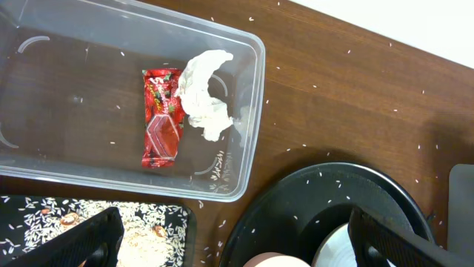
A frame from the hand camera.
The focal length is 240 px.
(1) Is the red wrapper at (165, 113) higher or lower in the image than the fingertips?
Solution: higher
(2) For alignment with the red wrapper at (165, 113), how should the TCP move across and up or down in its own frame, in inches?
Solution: left by 3.8 inches, then down by 1.8 inches
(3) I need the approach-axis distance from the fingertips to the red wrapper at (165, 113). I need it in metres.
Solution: 0.233 metres
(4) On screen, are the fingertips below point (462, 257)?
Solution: no
